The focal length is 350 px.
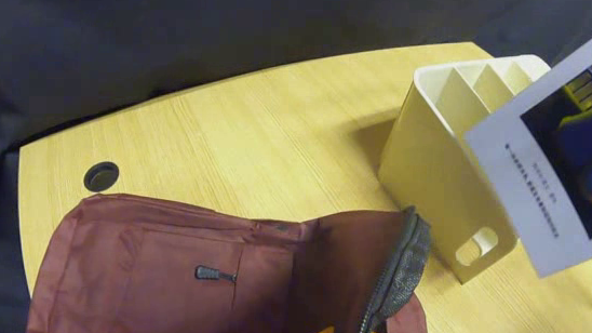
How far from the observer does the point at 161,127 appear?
46.9 centimetres

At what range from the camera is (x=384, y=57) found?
2.191 ft

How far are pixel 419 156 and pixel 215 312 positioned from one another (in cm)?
26.5

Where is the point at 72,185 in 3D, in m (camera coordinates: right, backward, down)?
(-0.297, -0.389, 0.020)

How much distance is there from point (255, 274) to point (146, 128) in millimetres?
301

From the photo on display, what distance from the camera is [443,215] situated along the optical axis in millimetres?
344

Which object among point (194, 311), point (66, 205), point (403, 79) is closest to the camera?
point (194, 311)

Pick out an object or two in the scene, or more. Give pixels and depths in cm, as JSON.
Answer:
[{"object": "maroon schoolbag", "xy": [157, 310], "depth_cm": 25.6}, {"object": "wooden tabletop", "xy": [254, 137], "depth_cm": 47.3}]

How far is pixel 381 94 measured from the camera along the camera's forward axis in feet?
1.902

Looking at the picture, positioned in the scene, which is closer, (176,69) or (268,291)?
(268,291)

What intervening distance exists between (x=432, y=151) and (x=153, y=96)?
40.4 cm

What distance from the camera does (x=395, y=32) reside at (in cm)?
64.6

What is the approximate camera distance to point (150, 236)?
0.300 m

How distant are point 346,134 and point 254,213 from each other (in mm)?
198

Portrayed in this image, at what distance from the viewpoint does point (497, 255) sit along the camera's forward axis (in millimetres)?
280

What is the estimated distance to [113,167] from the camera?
16.28 inches

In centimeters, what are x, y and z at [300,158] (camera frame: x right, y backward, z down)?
(0.6, -45.8, -1.2)

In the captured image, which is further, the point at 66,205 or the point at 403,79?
the point at 403,79
